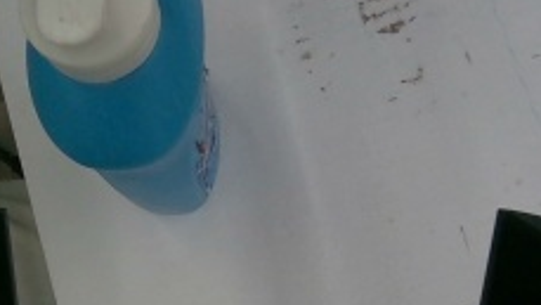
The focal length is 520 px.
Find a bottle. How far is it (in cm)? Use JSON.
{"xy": [112, 17], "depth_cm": 11.4}
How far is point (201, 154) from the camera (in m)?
0.215
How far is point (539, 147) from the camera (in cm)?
29.4
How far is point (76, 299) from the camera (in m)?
0.303
